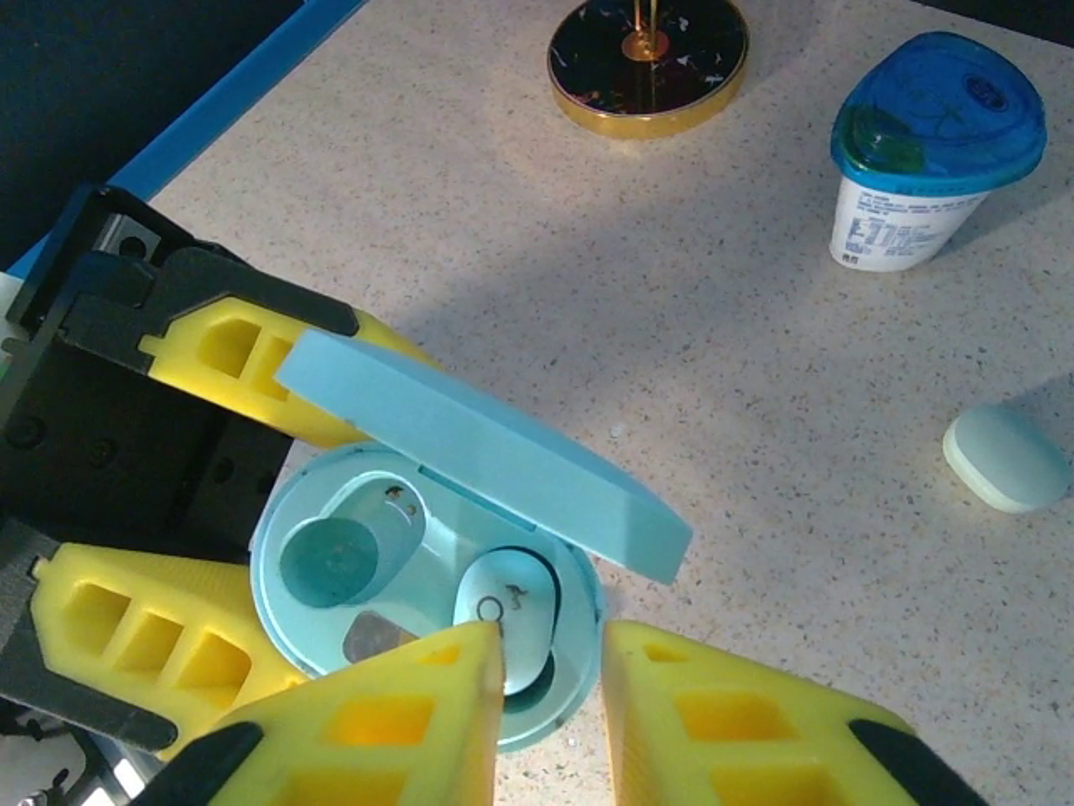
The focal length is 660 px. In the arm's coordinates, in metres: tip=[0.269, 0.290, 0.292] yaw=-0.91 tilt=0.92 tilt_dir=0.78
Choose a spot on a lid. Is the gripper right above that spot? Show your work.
Lid: at (505, 460)
Spot straight below the gripper: (555, 658)
Gap right in the picture ~ 0.001 m
Gap up in the picture ~ 0.017 m
Picture right, in the arm's axes = (cos(yaw), sin(yaw)) = (cos(-0.91), sin(-0.91)) = (0.614, -0.790)
Picture up, in the arm's axes = (-sin(yaw), cos(yaw)) = (0.790, 0.614)
Move = gap right * picture right + gap up * picture up = 0.001 * (0.614, -0.790) + 0.017 * (0.790, 0.614) = (0.014, 0.010) m
Goal = tip + move = (0.269, 0.290) + (0.014, 0.010) = (0.283, 0.300) m
Distance to move = sqrt(0.014**2 + 0.010**2) = 0.017 m
Lined up (within 0.02 m)? 0.017 < 0.02, so yes
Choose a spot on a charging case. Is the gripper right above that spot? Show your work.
Charging case: at (375, 533)
Spot straight below the gripper: (555, 658)
Gap right in the picture ~ -0.028 m
Gap up in the picture ~ 0.019 m
Picture right, in the arm's axes = (cos(yaw), sin(yaw)) = (cos(-0.91), sin(-0.91)) = (0.614, -0.790)
Picture up, in the arm's axes = (-sin(yaw), cos(yaw)) = (0.790, 0.614)
Move = gap right * picture right + gap up * picture up = -0.028 * (0.614, -0.790) + 0.019 * (0.790, 0.614) = (-0.002, 0.034) m
Goal = tip + move = (0.269, 0.290) + (-0.002, 0.034) = (0.267, 0.324) m
Distance to move = sqrt((-0.002)**2 + 0.034**2) = 0.034 m
Lined up (within 0.02 m)? 0.034 >= 0.02, so no
